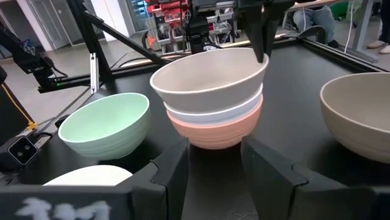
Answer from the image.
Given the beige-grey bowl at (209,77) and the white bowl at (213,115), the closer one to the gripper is the white bowl.
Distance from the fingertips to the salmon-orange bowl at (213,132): 139 millimetres.
